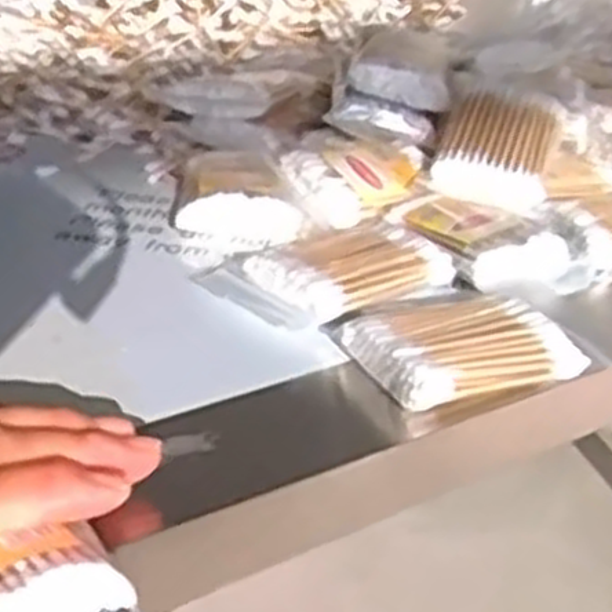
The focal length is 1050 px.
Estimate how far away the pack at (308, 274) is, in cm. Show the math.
Opposite edges: (195, 279), (455, 269)
Real span: about 11.3 cm
Apparent span = sqrt((455 - 195)^2 + (279 - 269)^2) = 260 px
Distance from the camera = focal length * real span / apparent span = 1050 * 11.3 / 260 = 45.6 cm
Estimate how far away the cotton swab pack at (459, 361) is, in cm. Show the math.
Opposite edges: (331, 332), (589, 364)
Real span: about 10.3 cm
Apparent span = sqrt((589 - 331)^2 + (364 - 332)^2) = 260 px
Distance from the camera = focal length * real span / apparent span = 1050 * 10.3 / 260 = 41.6 cm
